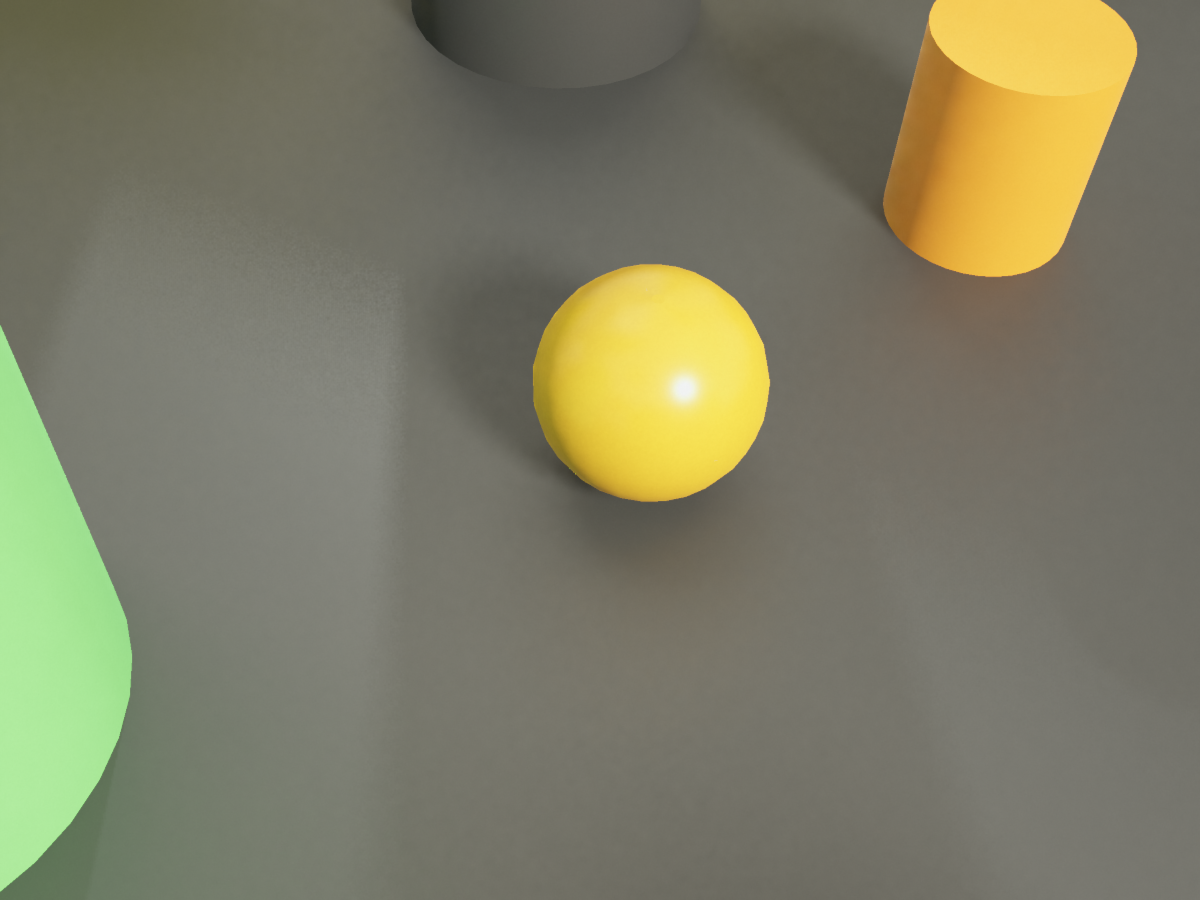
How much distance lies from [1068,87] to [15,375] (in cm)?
19.7

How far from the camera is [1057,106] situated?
0.876 ft

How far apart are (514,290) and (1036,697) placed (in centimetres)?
13.4

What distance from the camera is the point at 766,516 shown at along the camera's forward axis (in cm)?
25.9

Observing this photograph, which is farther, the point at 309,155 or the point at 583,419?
the point at 309,155

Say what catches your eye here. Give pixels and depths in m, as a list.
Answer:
- ball (650,382): 0.228 m

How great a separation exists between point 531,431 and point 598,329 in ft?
0.14

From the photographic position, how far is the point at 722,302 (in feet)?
0.78

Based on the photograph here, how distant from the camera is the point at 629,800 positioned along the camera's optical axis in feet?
0.73

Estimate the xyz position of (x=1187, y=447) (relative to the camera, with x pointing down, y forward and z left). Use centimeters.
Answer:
(-0.1, 27.3, -11.7)

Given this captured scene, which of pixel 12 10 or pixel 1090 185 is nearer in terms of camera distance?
pixel 1090 185

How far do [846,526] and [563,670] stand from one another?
0.06 metres

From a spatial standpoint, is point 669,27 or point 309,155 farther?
point 669,27

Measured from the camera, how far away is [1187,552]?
0.26 m

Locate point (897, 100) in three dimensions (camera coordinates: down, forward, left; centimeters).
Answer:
(-8.7, 34.1, -7.4)

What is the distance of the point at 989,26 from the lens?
279mm

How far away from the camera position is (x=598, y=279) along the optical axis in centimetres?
24.3

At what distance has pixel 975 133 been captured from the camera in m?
0.28
